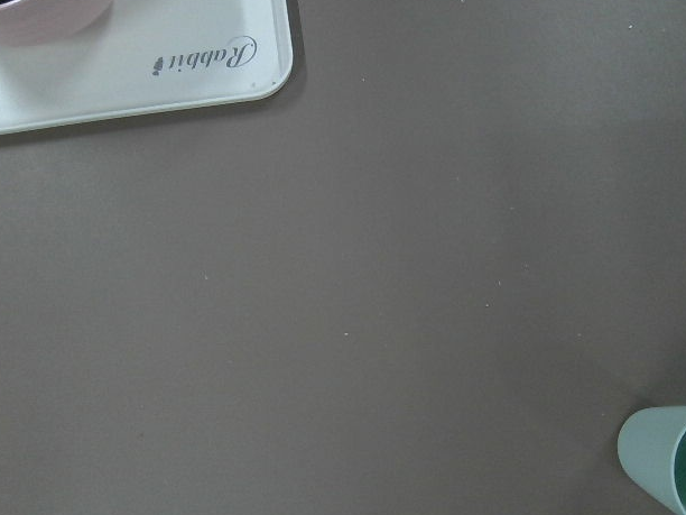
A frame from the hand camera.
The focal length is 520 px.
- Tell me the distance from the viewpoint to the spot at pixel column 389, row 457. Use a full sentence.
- The camera is separated from the spot at pixel column 389, row 457 by 37.1 cm.
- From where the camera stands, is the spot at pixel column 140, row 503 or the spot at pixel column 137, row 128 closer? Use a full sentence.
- Between the spot at pixel column 140, row 503 and the spot at pixel column 137, row 128, the one closer to the camera is the spot at pixel column 140, row 503.
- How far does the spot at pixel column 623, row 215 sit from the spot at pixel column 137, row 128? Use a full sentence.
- Taking depth into account, the spot at pixel column 137, row 128 and the spot at pixel column 623, row 215 are 39.1 cm apart.
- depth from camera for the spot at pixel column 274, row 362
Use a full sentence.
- The spot at pixel column 274, row 362 appears at a camera distance of 38.5 cm.
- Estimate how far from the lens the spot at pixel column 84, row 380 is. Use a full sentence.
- From where the picture was taken, the spot at pixel column 84, row 380 is about 38.3 cm away.
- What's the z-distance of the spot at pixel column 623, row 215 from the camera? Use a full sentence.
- The spot at pixel column 623, row 215 is at a depth of 40.5 cm.
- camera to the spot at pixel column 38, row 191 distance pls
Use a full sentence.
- From the lens, the spot at pixel column 38, row 191 is about 41.3 cm away.
